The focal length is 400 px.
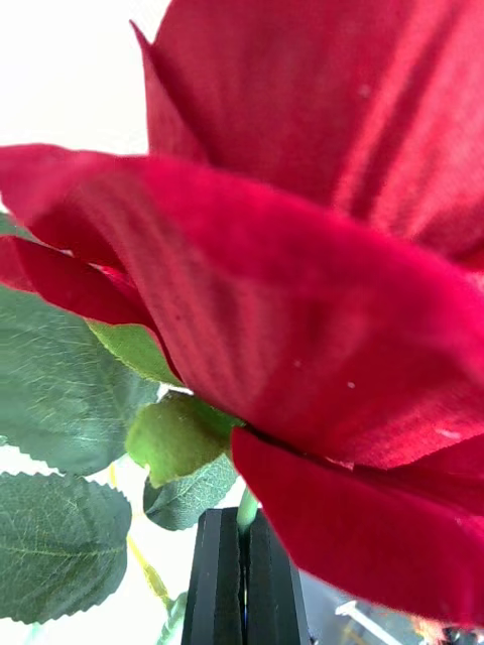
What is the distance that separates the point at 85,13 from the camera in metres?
0.193
